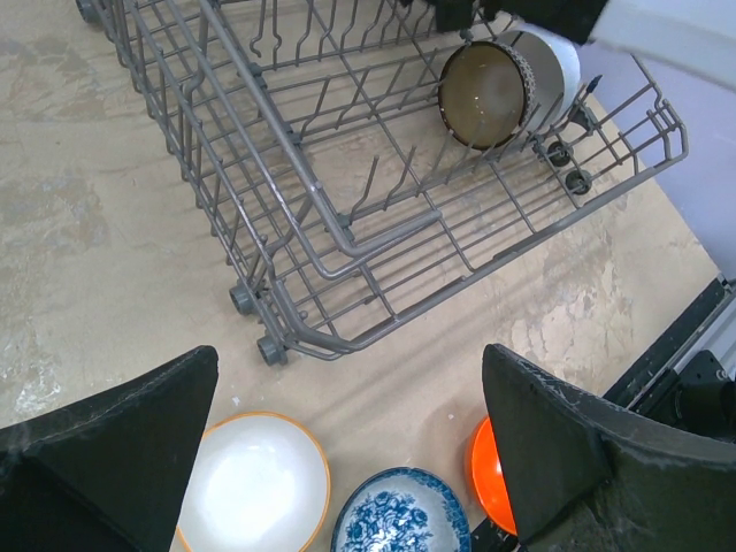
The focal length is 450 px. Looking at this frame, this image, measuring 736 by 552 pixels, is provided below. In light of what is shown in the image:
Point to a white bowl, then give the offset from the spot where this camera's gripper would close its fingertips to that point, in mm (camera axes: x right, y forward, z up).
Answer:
(554, 62), offset (200, 322, 255)

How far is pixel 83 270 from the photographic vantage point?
379mm

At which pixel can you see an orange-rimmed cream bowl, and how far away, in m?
(247, 484), 0.360 m

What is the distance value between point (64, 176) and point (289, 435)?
1.001 ft

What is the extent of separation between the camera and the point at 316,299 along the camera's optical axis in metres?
0.418

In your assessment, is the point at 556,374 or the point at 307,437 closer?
the point at 307,437

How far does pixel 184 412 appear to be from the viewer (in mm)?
121

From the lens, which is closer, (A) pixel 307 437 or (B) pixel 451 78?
(A) pixel 307 437

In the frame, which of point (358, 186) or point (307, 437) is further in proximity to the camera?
point (358, 186)

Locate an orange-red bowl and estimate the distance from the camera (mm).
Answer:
(483, 475), 420 mm

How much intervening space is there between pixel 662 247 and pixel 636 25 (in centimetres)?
50.5

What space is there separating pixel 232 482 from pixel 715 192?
0.776 metres

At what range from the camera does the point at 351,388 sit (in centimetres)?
42.9

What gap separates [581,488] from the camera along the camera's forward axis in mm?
80

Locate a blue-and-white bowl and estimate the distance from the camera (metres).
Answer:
(403, 515), 0.396 metres

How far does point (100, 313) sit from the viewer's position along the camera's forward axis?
14.72 inches

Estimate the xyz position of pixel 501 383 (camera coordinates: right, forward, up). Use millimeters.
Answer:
(36, 126, -29)

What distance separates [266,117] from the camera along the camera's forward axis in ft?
0.718

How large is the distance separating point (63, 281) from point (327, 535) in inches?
12.20

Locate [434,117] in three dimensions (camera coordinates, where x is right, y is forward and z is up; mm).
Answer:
(76, 562, 204)

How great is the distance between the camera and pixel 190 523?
12.78 inches

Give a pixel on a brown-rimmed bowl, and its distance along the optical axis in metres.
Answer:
(488,93), 0.491 metres
